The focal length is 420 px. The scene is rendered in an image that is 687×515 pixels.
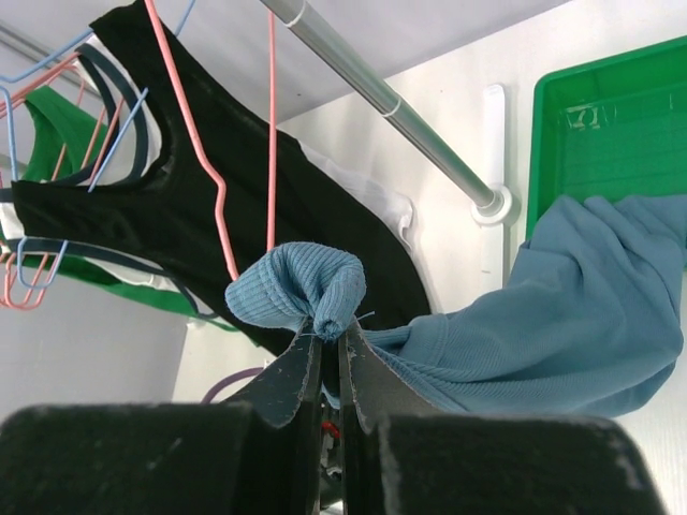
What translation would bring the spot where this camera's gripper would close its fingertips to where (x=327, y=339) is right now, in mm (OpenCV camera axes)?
(0, 1, -35)

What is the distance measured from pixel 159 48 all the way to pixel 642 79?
0.54 m

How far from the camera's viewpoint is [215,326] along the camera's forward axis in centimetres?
84.9

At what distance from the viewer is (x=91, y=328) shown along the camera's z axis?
0.82 meters

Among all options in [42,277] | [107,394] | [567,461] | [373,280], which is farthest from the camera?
[107,394]

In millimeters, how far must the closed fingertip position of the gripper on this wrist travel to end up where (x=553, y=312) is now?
253

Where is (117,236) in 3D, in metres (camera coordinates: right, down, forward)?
(-0.268, -0.029, 0.495)

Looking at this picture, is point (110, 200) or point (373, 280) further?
point (373, 280)

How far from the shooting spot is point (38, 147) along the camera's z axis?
619 mm

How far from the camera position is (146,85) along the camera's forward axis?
458mm

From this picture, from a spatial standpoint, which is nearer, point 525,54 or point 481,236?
point 481,236

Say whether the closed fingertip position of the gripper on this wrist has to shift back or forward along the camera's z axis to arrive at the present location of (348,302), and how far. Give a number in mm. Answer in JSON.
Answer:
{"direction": "back", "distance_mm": 25}

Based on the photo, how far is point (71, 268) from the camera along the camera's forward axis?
59.6cm

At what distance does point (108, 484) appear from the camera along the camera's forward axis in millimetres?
30

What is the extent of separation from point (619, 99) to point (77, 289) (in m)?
0.93

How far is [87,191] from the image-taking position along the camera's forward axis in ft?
1.54

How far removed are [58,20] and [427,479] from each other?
3.147ft

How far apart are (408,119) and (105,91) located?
16.42 inches

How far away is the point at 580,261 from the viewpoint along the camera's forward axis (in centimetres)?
37.8

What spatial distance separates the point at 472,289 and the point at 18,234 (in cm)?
54.2

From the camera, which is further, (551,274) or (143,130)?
(143,130)

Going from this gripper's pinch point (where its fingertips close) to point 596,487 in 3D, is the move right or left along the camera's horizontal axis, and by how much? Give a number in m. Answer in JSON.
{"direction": "right", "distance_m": 0.022}

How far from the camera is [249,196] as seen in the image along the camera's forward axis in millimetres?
548

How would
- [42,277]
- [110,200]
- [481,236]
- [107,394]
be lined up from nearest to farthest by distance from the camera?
[110,200] → [481,236] → [42,277] → [107,394]

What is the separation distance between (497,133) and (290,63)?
41.5cm

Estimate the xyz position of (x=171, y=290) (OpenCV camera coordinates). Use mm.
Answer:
(-269, 45, 654)

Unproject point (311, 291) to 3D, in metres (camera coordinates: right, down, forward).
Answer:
(-0.010, 0.009, 0.128)
